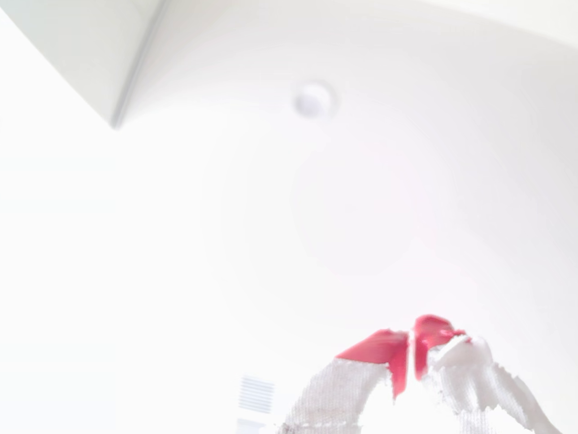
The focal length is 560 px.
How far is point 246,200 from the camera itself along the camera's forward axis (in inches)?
26.19

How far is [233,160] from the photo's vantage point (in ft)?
2.204

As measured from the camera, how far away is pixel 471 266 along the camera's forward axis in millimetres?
623

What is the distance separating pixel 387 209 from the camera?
641mm

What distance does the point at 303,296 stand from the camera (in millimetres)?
646

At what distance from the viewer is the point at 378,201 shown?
644 mm

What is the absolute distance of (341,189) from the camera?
0.650m

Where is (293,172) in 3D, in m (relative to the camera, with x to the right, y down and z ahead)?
(0.006, -0.053, 0.660)

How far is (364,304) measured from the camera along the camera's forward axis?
63.6 centimetres

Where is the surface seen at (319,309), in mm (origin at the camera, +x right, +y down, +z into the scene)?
(35, 109, 642)

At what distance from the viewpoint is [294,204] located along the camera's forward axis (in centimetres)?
65.6
